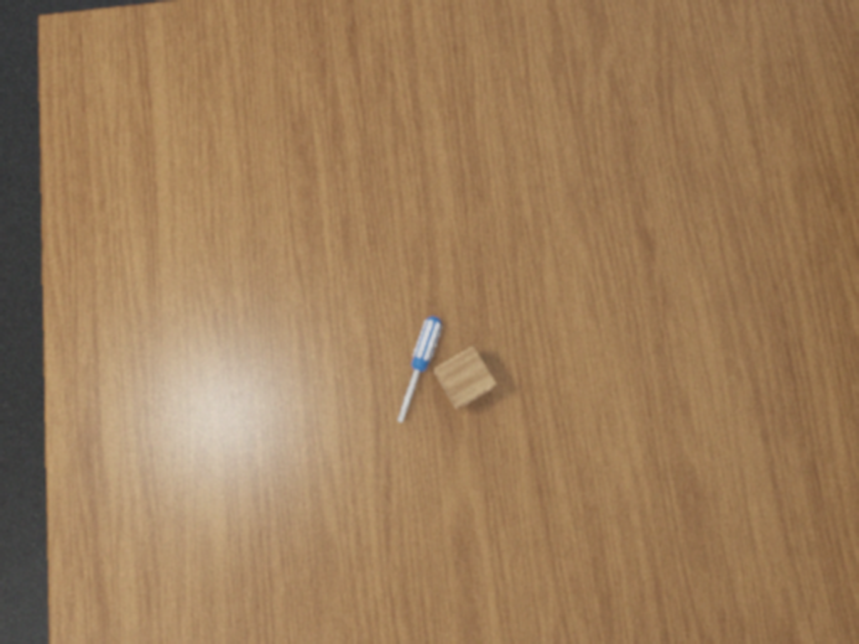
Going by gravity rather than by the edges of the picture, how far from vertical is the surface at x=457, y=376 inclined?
Approx. 90°
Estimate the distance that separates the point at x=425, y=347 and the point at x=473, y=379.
Approx. 2.0 in
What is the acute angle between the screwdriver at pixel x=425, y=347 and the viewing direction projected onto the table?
Approx. 20°
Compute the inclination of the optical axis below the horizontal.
Approx. 79°
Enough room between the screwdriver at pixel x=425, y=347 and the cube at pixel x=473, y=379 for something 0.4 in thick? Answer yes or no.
No
